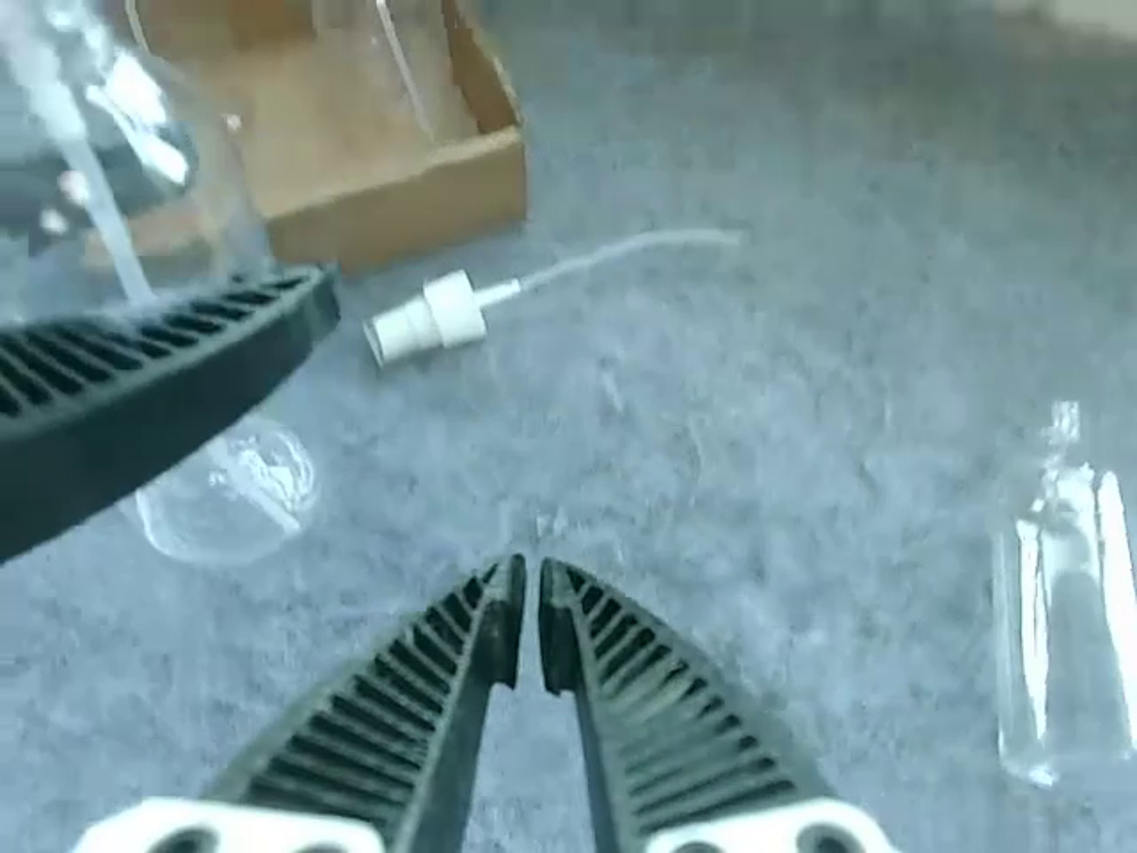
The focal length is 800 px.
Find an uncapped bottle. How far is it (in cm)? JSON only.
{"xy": [1063, 613], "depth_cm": 25.2}
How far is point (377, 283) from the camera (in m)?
0.318
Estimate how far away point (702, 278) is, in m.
0.319
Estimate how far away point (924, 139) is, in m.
0.352
